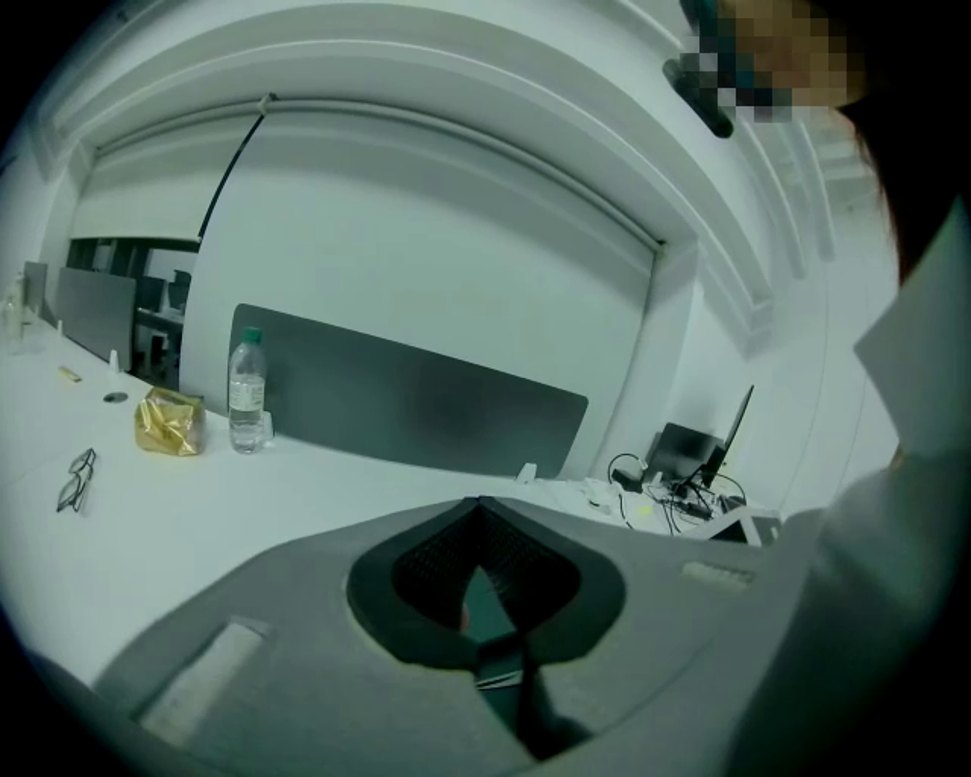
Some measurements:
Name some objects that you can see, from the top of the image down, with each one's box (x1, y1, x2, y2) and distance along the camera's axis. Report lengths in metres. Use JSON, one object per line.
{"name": "gray desk divider panel", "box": [229, 305, 587, 477], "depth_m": 0.397}
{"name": "black computer monitor", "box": [646, 423, 721, 483], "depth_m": 0.764}

